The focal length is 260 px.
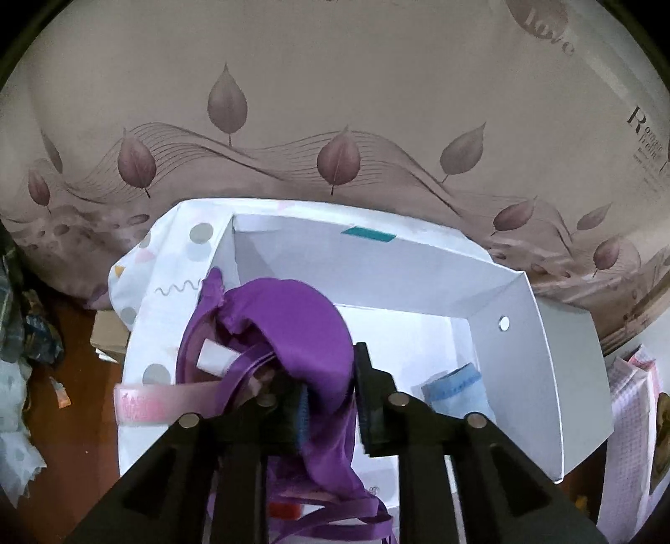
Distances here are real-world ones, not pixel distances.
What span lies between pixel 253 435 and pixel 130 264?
0.398m

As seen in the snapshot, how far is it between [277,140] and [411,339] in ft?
0.957

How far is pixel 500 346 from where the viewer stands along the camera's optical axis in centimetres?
24.8

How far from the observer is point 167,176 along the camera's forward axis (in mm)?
299

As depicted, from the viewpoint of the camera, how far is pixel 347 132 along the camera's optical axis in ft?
0.893

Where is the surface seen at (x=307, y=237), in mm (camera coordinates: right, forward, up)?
(-21, 200, 37)

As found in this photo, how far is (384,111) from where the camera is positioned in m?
0.241

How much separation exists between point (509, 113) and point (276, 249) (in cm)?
30.4

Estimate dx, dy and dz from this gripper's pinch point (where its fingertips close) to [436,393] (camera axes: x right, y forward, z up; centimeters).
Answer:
(10.1, 9.3, -7.2)

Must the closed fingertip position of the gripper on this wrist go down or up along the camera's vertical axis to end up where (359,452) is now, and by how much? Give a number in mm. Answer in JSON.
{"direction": "down", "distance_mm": 121}

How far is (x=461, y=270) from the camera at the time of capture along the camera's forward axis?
0.226 metres

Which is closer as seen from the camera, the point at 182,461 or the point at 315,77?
the point at 182,461

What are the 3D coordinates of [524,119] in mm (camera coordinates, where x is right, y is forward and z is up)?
(226, 196, 196)

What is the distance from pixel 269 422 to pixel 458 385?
0.206m

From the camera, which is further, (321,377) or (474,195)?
(474,195)

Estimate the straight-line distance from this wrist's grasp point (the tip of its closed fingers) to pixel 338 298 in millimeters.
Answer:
144

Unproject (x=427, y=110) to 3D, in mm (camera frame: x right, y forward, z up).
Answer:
(105, 229, 196)

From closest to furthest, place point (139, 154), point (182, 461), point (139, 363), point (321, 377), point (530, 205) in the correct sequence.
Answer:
1. point (182, 461)
2. point (321, 377)
3. point (139, 363)
4. point (139, 154)
5. point (530, 205)

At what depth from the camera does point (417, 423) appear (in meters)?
0.067

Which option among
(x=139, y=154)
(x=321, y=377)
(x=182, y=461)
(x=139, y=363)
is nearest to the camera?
(x=182, y=461)

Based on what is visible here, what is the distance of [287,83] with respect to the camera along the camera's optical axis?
212 millimetres

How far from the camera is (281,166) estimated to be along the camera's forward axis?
12.78 inches

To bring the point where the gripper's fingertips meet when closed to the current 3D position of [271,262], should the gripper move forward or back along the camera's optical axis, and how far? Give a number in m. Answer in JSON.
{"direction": "forward", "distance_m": 0.092}

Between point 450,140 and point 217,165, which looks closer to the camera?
point 450,140

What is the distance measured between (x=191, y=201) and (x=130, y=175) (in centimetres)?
11.6

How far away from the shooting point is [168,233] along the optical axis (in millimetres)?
284

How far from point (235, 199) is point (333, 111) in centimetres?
18.1
